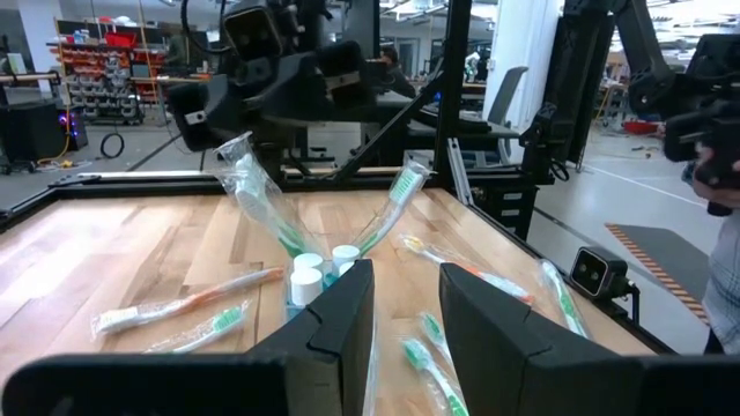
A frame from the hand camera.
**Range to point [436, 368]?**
12.8 inches.

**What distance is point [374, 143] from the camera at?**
29.9 inches.

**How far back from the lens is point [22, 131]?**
126.5 inches.

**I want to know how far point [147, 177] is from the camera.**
28.7 inches.

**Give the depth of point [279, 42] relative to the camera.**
12.8 inches.

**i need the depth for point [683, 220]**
115.1 inches.

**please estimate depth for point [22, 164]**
127.8 inches.

